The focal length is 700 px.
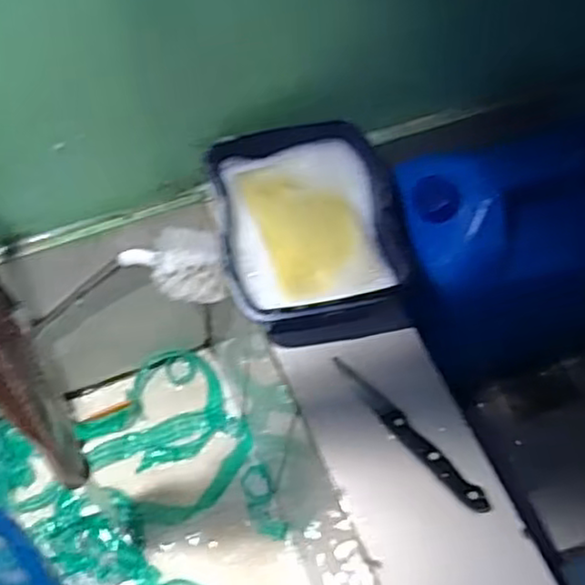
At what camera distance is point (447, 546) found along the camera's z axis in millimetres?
598

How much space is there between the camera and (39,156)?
0.629m

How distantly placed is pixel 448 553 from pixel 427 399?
0.133m

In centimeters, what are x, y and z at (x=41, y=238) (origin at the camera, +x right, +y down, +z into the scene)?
(-25.4, -5.4, 69.3)

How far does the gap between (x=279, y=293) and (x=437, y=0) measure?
60.2cm

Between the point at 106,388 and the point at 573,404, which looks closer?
the point at 106,388

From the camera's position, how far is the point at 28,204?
0.655 metres

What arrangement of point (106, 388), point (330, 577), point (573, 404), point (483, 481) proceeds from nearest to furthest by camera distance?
1. point (483, 481)
2. point (330, 577)
3. point (106, 388)
4. point (573, 404)

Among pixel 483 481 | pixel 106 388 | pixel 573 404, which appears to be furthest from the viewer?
pixel 573 404

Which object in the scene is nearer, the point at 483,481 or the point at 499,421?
the point at 483,481

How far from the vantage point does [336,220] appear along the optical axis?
2.162ft

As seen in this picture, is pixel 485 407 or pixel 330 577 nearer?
pixel 330 577

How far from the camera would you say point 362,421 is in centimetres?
63.2

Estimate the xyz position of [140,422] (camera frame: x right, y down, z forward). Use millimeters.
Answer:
(-221, 188, 1000)

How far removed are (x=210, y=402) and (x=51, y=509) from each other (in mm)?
260

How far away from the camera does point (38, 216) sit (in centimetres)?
67.3

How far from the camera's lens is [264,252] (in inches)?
25.97

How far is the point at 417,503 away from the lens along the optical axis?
1.991 ft

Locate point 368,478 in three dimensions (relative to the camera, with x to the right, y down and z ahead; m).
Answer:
(0.064, 0.160, 0.608)

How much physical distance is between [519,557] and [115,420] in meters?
0.589

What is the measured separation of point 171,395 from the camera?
1.018 metres

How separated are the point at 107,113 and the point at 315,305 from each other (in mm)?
278

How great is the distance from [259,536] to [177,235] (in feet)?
1.454
